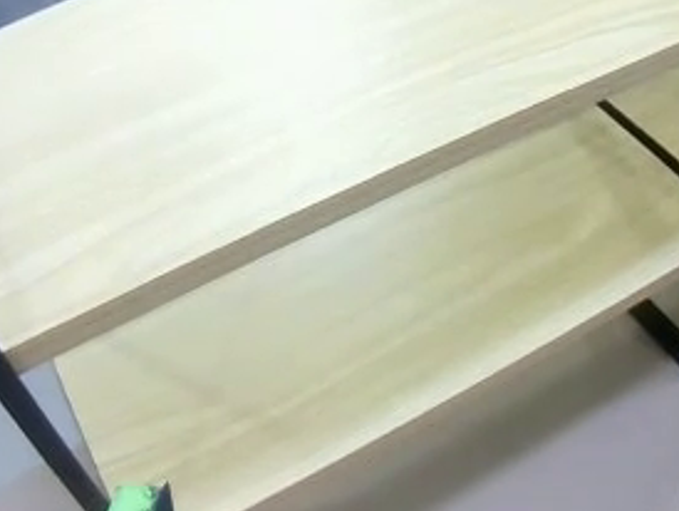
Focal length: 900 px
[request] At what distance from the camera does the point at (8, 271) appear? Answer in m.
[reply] About 0.310 m.
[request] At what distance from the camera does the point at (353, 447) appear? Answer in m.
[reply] About 0.459 m.
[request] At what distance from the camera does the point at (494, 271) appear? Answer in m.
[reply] About 0.523 m.
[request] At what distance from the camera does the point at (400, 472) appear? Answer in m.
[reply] About 0.617 m.
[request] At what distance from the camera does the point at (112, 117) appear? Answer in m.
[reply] About 0.361 m.
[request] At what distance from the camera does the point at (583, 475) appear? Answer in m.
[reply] About 0.599 m.
